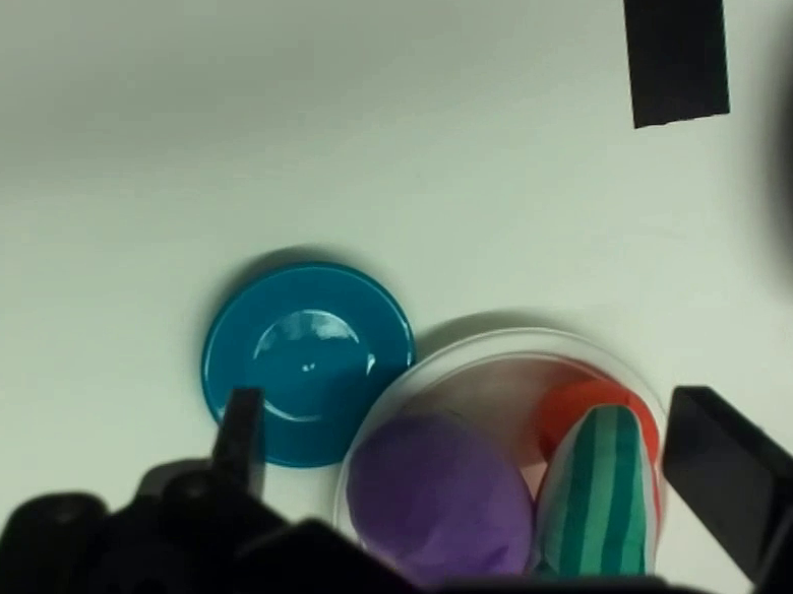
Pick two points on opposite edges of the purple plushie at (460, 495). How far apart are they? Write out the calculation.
Real size ≈ 7.6 cm
Opposite edges: (348, 507), (527, 488)
Size in pixels = √((527 - 348)² + (507 - 488)²) = 180 px
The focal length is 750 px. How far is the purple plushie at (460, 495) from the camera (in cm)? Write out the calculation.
Distance from the camera = focal length · real size / size in pixels = 750 · 7.6 / 180 = 31.7 cm
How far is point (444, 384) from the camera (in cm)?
36.5
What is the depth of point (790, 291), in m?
0.39
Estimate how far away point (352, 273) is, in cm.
34.0
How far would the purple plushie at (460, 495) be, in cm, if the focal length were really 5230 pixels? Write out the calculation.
Distance from the camera = focal length · real size / size in pixels = 5230 · 7.6 / 180 = 220.8 cm
